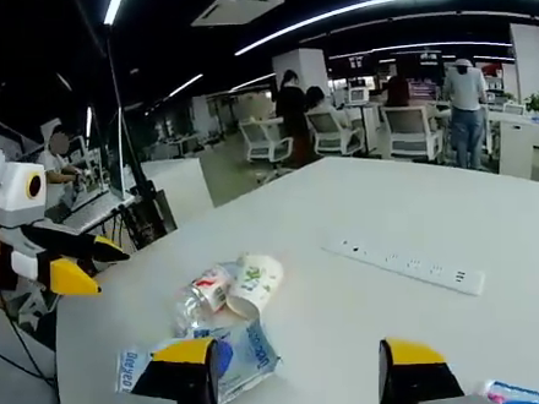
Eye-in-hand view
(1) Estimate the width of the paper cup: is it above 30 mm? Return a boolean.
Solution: true
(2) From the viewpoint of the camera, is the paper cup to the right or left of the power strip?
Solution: left
